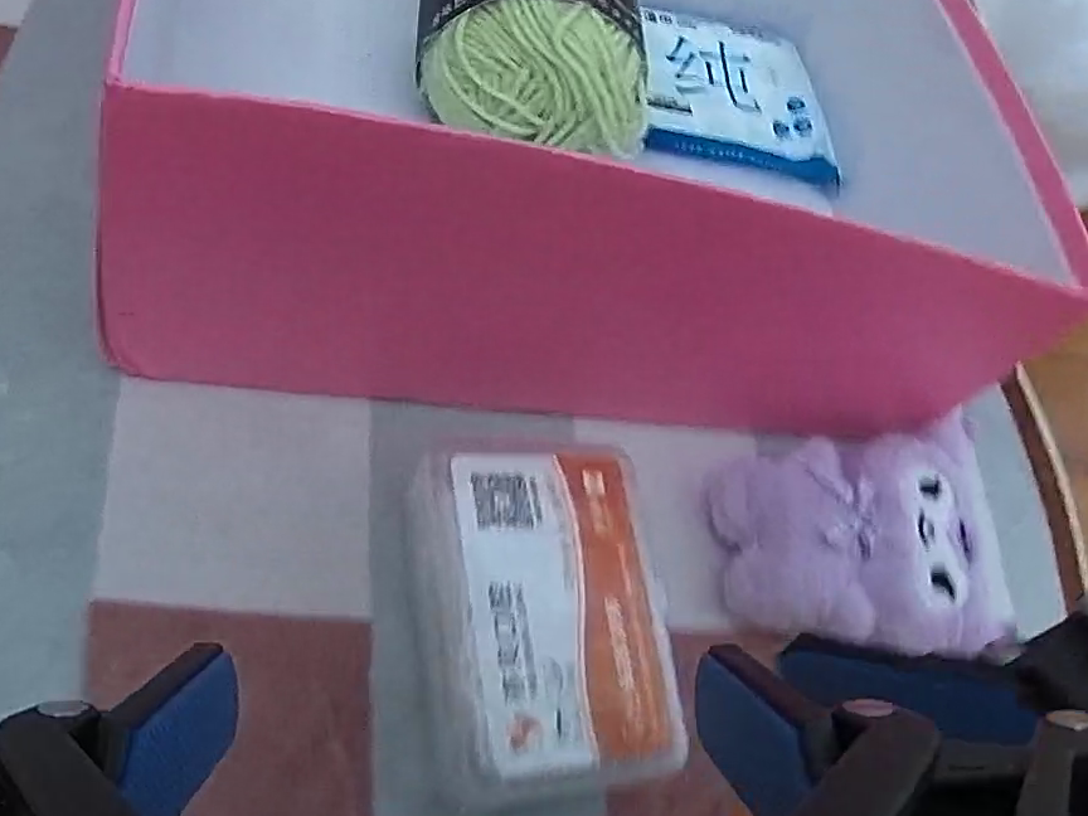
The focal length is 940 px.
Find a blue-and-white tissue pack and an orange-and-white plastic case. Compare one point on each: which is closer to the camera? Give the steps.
Blue-and-white tissue pack: at (742, 106), depth: about 34.5 cm
Orange-and-white plastic case: at (540, 622), depth: about 21.2 cm
Comparison: 21.2 < 34.5
Answer: orange-and-white plastic case
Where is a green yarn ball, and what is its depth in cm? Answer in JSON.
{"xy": [528, 30], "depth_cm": 25.8}
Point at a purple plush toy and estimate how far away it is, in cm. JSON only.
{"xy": [855, 547], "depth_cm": 25.4}
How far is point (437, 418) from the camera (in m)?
0.264
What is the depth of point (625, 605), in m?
0.222
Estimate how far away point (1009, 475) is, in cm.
34.1
